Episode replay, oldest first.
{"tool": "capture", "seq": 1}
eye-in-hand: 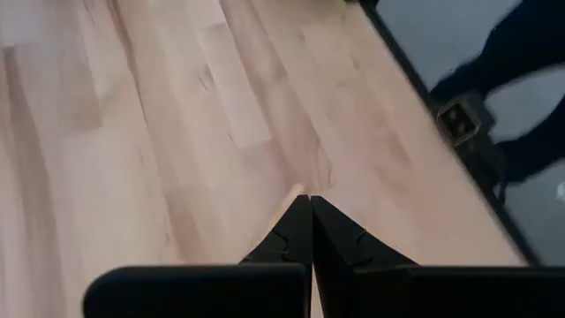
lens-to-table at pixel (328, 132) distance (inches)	14
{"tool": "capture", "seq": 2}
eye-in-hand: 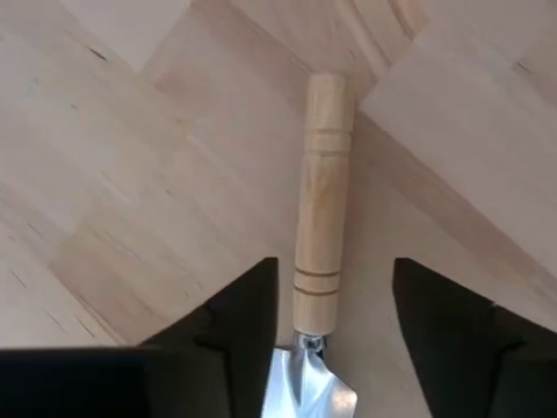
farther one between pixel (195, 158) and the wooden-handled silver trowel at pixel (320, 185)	pixel (195, 158)
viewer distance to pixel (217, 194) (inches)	6
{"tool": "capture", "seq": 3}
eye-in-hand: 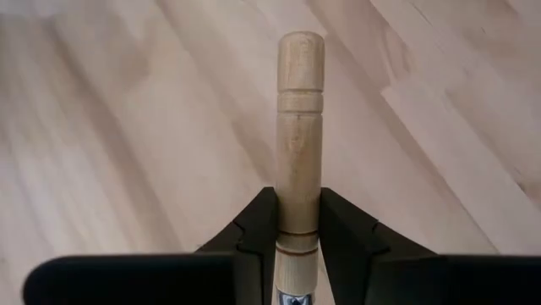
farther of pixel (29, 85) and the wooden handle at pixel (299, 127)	pixel (29, 85)
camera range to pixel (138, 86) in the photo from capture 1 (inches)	14
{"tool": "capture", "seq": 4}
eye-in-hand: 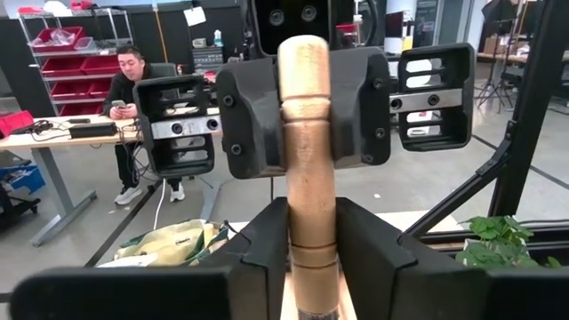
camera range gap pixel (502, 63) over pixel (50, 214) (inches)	89
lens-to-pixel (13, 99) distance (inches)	175
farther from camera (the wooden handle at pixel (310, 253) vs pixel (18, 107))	pixel (18, 107)
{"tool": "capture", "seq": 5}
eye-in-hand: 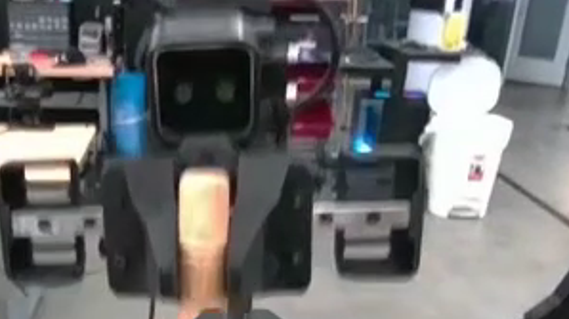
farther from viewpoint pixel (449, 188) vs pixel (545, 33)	pixel (545, 33)
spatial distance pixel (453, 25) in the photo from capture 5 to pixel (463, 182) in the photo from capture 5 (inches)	36
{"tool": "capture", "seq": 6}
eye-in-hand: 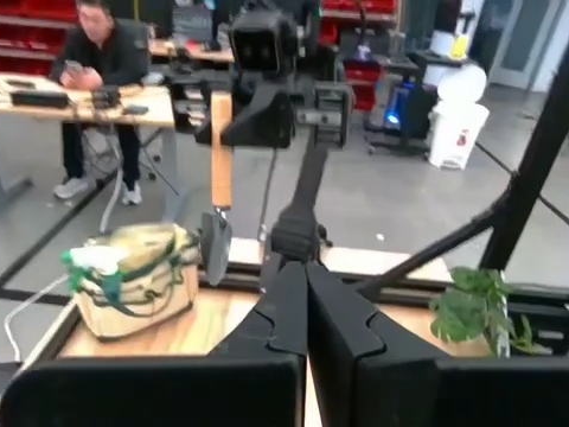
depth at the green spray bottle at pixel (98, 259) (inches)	22
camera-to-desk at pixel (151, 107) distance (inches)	81
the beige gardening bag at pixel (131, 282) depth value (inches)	22
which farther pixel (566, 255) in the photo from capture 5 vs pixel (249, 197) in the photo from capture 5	pixel (566, 255) in the photo from capture 5
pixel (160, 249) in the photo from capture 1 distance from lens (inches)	11
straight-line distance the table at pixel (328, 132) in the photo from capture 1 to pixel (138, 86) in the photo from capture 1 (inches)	10
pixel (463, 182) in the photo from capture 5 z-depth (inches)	153
